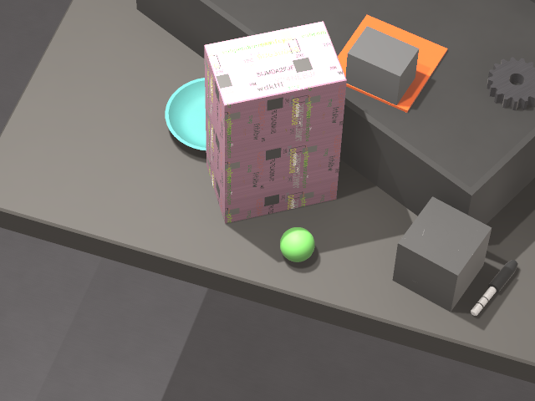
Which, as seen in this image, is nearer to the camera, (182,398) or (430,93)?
(430,93)

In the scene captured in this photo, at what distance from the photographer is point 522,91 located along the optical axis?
4.916 ft

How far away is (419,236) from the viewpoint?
1361 millimetres

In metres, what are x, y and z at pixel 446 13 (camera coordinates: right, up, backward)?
(0.163, 0.170, -1.565)

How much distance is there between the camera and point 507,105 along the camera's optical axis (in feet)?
4.93

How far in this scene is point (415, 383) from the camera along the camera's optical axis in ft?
7.84

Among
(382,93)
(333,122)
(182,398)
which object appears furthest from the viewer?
(182,398)

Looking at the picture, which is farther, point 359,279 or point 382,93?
point 382,93

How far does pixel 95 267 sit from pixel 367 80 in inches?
42.13

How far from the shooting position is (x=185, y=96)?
1.50 metres

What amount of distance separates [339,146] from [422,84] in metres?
0.16

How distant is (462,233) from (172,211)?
9.68 inches

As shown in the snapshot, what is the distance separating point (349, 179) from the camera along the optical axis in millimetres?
1459

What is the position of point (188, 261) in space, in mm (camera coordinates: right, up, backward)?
(-65, -50, -1409)

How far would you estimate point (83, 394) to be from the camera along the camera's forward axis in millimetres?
2369

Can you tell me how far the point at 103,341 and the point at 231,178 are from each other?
1080 millimetres

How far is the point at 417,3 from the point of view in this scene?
1.57 metres

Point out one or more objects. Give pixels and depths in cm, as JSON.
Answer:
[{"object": "ball", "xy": [297, 244], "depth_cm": 138.8}, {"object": "plug", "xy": [496, 285], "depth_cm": 138.8}]
